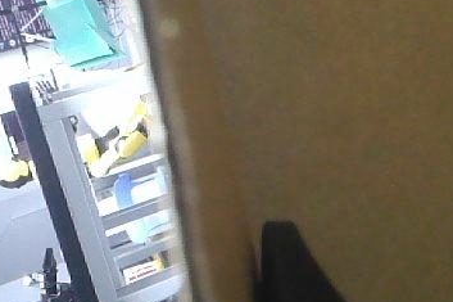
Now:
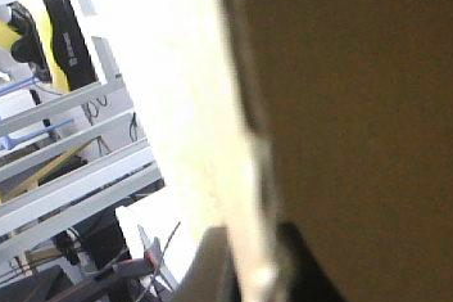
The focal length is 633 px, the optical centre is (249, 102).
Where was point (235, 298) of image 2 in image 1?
on the gripper
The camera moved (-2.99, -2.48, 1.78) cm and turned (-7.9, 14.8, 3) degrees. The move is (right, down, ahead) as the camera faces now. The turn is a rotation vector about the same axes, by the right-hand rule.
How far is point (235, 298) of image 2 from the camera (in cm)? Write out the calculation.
In image 1: it moves with the camera, so can't triangulate
Depth ≈ 9.1 cm
